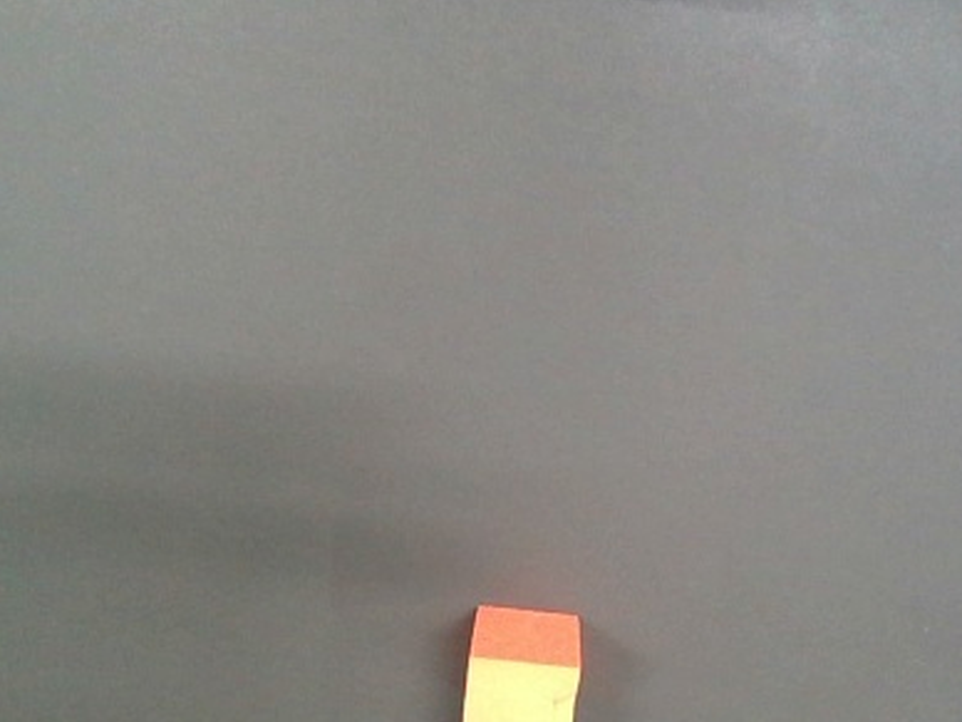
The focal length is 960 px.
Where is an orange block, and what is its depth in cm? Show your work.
Position in the image: (521, 688)
Edge pixels: (466, 680), (575, 691)
Size in pixels = sqrt((575 - 466)^2 + (691 - 680)^2) = 110 px
Real size ≈ 5.9 cm
Distance from the camera = focal length * real size / size in pixels = 960 * 5.9 / 110 = 51.5 cm
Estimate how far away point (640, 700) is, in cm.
58.5
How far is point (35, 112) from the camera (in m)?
0.50
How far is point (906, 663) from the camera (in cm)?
57.2
